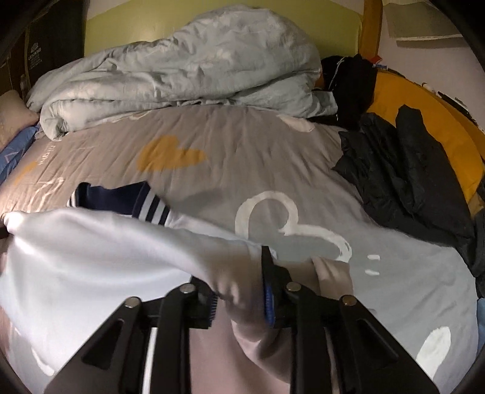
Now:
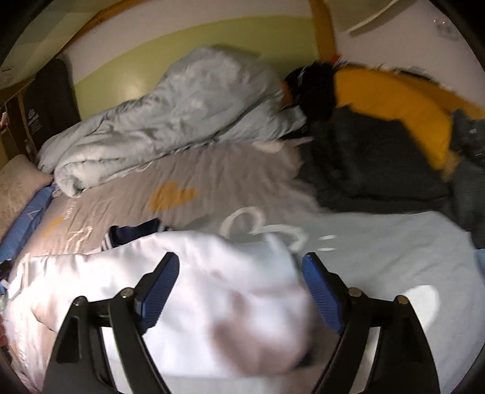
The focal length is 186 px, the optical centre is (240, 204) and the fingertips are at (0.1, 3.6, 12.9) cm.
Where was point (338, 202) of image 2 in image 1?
[388, 216]
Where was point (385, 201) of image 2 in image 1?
[427, 227]
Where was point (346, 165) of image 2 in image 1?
[409, 176]
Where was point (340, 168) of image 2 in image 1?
[402, 177]
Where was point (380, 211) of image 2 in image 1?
[418, 236]
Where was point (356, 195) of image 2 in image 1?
[408, 214]
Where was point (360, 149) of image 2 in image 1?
[421, 162]
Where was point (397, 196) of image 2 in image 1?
[439, 226]
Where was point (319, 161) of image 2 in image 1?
[381, 161]
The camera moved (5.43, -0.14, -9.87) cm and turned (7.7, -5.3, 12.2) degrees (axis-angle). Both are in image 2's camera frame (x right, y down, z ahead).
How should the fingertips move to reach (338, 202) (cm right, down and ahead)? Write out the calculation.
Same point in image 1: (388, 216)
Lens distortion: too large to triangulate
Depth ≈ 25.8 cm
Right of the camera ≈ 14.9 cm
Down from the camera ≈ -0.3 cm
From the fingertips = (right, down, depth) − fingertips = (14.9, -0.3, 25.8) − (0.1, 3.6, 12.9) = (14.8, -3.9, 12.9) cm
If I closed now, would that point be between the fingertips? no
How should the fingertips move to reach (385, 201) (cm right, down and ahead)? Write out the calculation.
Same point in image 1: (427, 227)
Lens distortion: too large to triangulate
Depth ≈ 23.2 cm
Right of the camera ≈ 23.2 cm
Down from the camera ≈ -0.5 cm
From the fingertips = (right, down, depth) − fingertips = (23.2, -0.5, 23.2) − (0.1, 3.6, 12.9) = (23.1, -4.1, 10.3) cm
If I closed now, would that point be between the fingertips? no
